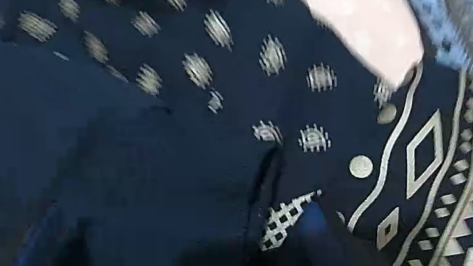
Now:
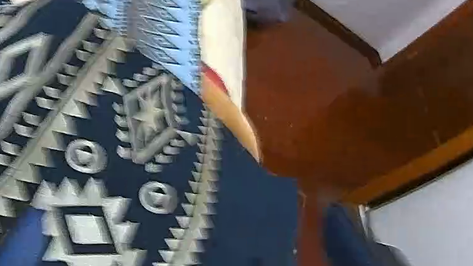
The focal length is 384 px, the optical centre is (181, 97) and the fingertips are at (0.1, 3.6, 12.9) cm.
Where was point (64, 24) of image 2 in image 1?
[448, 93]
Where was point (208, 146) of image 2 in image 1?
out of view
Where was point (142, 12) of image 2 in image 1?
[463, 16]
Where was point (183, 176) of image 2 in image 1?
out of view
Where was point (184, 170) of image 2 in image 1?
out of view
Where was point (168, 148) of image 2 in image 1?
out of view
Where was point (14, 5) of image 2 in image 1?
[393, 89]
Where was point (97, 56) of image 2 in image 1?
out of view
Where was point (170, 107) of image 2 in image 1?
out of view
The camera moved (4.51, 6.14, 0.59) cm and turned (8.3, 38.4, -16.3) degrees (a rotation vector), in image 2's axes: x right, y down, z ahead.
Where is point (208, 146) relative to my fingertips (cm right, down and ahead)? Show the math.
Same point in image 1: out of view, so can't triangulate
Estimated depth ≈ 17.2 cm
Right of the camera = (x − centre x) × depth ÷ focal length = (208 − 181) × 17.2 ÷ 384 = 1.2 cm
Down from the camera = (y − centre y) × depth ÷ focal length = (146 − 97) × 17.2 ÷ 384 = 2.2 cm
Offset = (right, down, depth) − fingertips = (1.2, 2.2, 17.2) − (0.1, 3.6, 12.9) = (1.1, -1.4, 4.3) cm
If I closed now, would that point be between the fingertips? no
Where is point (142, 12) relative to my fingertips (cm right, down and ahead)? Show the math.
Same point in image 1: (463, 16)
Lens distortion: noticeable, but triangulation still works here
With the camera's turn undone = (463, 16) rotated by (-8.3, -38.4, 16.3) degrees = (170, 117)
Disparity in y = 117 − 12 = 105 px
Pixels from centre = 117 − 97 = 20 px
Depth = (focal length × move down − pixels from centre × move ahead) ÷ disparity = (384 × 6.14 − 20 × 0.59) ÷ 105 = (2357.76 − 11.8) ÷ 105 = 2345.96 ÷ 105 = 22.3 cm
Right of the camera = (x − centre x) × depth ÷ focal length = (142 − 181) × 22.3 ÷ 384 = -2.3 cm
Down from the camera = (y − centre y) × depth ÷ focal length = (12 − 97) × 22.3 ÷ 384 = -4.9 cm
Offset = (right, down, depth) − fingertips = (-2.3, -4.9, 22.3) − (0.1, 3.6, 12.9) = (-2.4, -8.5, 9.4) cm
If I closed now, would that point be between the fingertips? no
